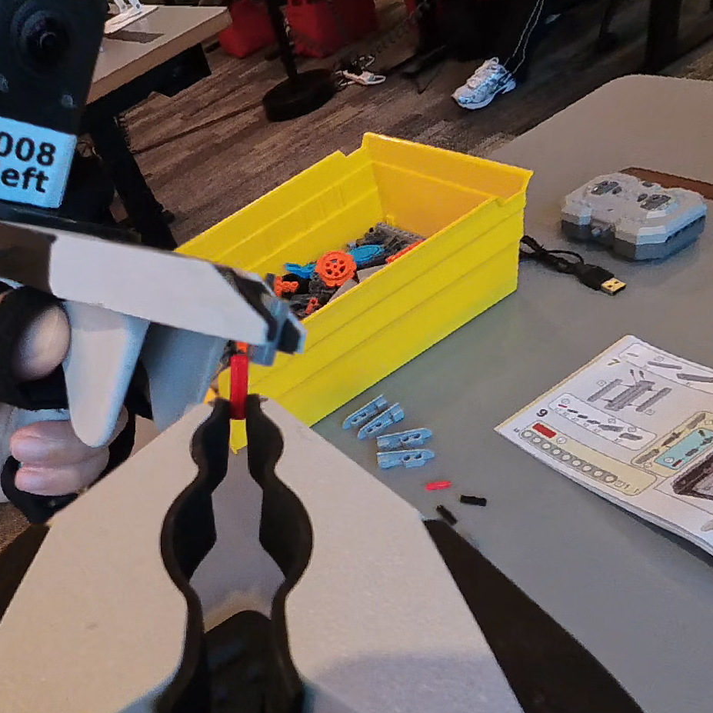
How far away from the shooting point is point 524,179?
0.516 meters

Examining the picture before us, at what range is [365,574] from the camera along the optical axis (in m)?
0.084

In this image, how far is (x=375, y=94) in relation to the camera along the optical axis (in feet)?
10.447

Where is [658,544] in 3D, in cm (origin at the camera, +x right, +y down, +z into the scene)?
(16.3, 10.8, 36.9)

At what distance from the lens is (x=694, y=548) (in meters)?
0.364

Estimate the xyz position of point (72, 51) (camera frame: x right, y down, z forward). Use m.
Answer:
(-0.105, -0.108, 0.229)

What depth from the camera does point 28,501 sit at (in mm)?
214

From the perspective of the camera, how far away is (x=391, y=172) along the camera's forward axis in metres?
0.655

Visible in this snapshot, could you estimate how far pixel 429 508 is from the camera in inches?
16.52

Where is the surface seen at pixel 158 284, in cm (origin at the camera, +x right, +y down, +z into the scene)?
(-5.0, -1.7, 15.0)

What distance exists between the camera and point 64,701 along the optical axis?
2.32 inches

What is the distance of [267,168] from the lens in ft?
9.540
